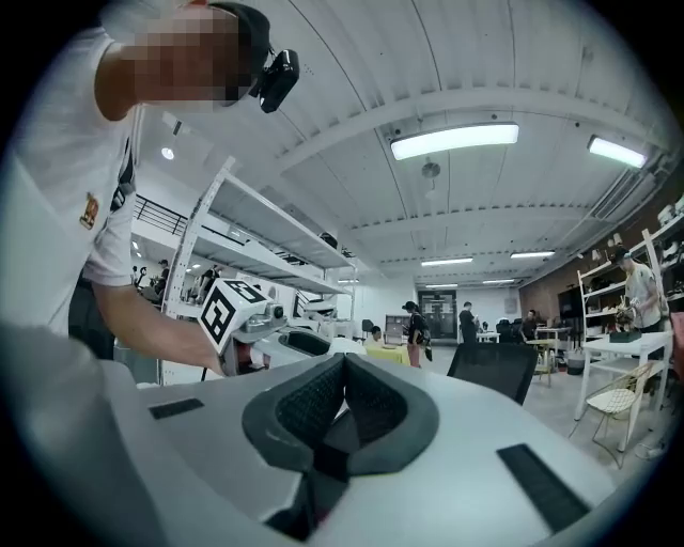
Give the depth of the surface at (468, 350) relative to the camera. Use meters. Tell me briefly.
Close to 0.70 m.
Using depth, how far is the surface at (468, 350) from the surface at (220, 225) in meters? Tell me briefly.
Straight line: 7.71 m.
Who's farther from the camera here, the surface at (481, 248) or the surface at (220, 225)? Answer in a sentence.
The surface at (220, 225) is farther.
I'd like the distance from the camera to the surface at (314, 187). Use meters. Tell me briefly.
Maybe 2.29 m.
